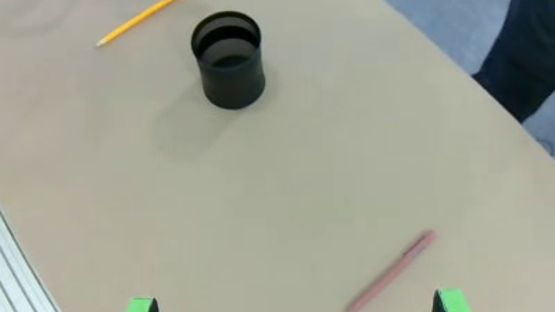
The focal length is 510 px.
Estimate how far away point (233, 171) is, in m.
0.610
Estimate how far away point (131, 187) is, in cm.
60.4
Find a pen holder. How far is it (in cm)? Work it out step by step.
Position in the image: (225, 43)
Edge pixels: (223, 13), (232, 108)
Span in the image = sqrt((232 - 223)^2 + (108 - 13)^2) = 95 px
Physical span: about 11.9 cm
Distance from the camera = focal length * physical span / span in the image = 510 * 11.9 / 95 = 63.9 cm
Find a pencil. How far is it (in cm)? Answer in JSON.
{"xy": [429, 235], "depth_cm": 57.4}
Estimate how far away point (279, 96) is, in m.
0.647
